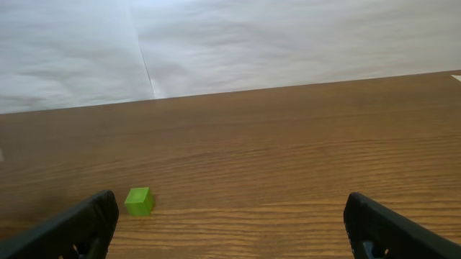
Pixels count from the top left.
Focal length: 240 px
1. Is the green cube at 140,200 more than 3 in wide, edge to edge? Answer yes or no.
No.
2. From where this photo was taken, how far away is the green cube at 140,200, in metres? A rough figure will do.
0.31 m.
